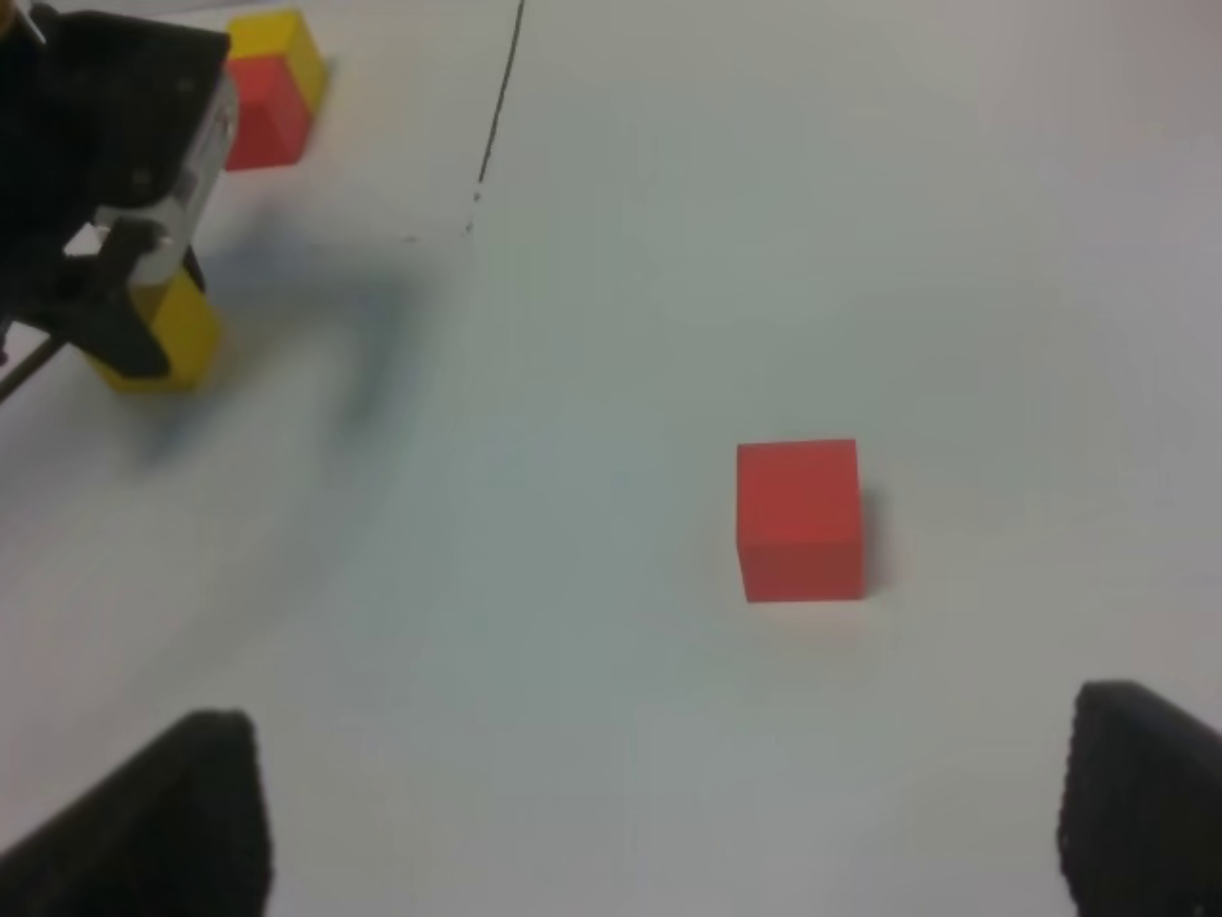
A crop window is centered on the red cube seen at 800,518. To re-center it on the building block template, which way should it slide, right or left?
left
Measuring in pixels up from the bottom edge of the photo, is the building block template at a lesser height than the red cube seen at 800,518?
no
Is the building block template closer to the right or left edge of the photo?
left
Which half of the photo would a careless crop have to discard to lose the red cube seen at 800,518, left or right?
right
